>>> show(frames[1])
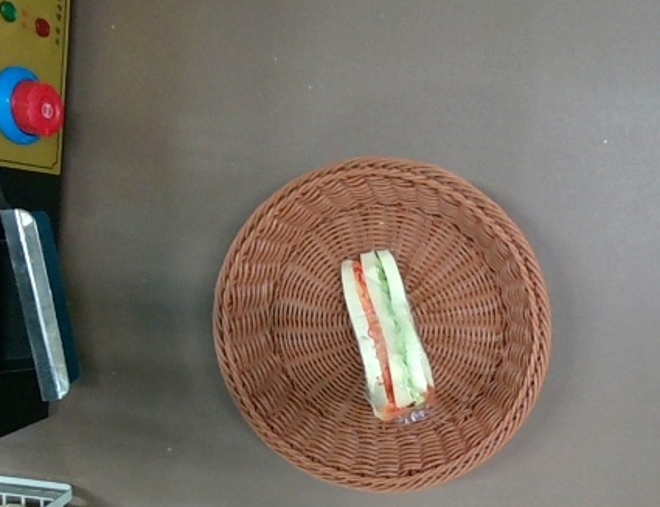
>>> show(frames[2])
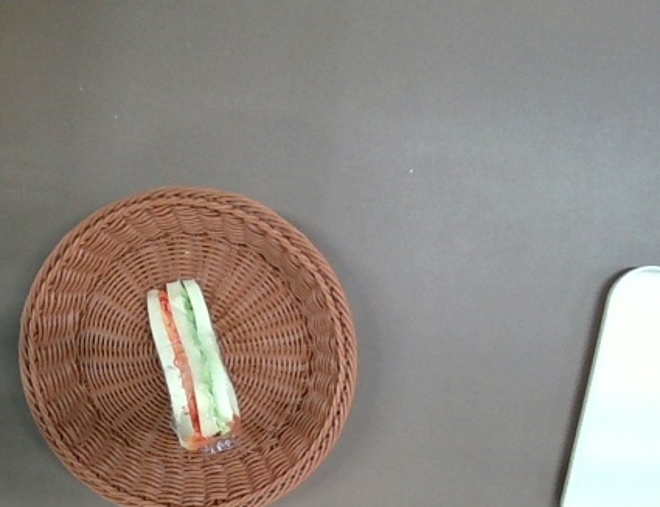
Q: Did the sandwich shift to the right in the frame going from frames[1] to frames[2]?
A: no
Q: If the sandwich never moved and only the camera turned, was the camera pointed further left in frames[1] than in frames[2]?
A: yes
